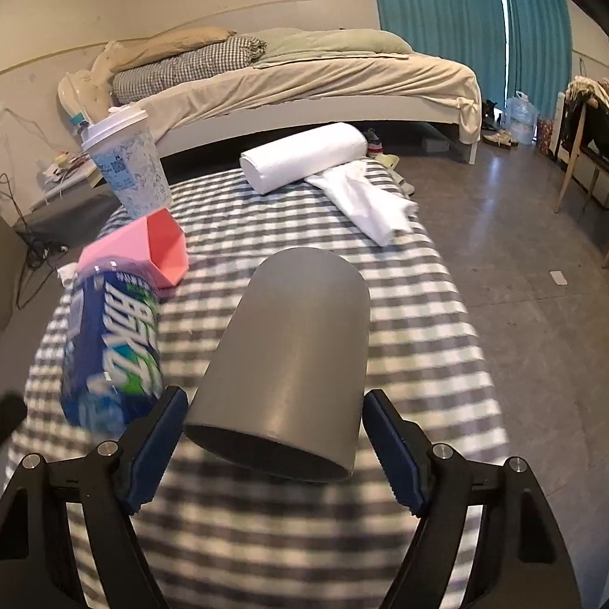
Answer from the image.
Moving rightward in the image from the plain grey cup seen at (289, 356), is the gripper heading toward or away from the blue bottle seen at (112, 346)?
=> away from
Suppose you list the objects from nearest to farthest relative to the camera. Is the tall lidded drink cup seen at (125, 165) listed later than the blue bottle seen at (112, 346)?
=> yes
